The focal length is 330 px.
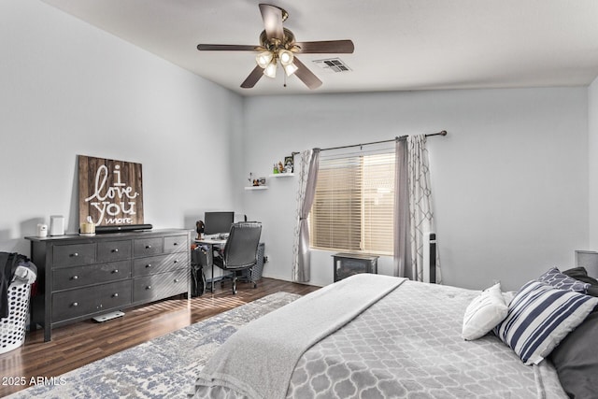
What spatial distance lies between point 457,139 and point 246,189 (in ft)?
11.2

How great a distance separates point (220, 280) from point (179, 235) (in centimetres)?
138

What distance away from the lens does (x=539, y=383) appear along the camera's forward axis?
1217 millimetres

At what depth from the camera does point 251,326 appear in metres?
1.73

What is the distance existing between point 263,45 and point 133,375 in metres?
2.71

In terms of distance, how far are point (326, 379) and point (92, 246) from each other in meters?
2.90

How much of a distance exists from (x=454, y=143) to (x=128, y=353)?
4125 millimetres

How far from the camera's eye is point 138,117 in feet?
13.8

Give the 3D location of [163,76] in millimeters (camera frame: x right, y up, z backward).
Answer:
(-1843, 1683, -4473)

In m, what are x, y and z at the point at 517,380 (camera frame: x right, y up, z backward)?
(0.84, -0.70, -1.26)

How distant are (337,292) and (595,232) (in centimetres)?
289

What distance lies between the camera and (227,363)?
1.59 m

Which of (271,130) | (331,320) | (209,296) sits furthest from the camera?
(271,130)

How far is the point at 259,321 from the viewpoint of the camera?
1.79 metres

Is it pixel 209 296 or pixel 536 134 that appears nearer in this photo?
pixel 536 134

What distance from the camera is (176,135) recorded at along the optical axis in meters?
4.71

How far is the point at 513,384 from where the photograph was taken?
48.7 inches

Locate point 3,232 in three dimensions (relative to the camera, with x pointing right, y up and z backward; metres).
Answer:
(-2.71, -0.30, -3.00)

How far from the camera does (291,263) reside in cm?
535

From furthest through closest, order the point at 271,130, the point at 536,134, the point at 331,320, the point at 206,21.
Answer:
the point at 271,130
the point at 536,134
the point at 206,21
the point at 331,320

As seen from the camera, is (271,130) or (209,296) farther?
(271,130)

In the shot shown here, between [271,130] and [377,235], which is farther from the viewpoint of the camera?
[271,130]

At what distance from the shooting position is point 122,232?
146 inches
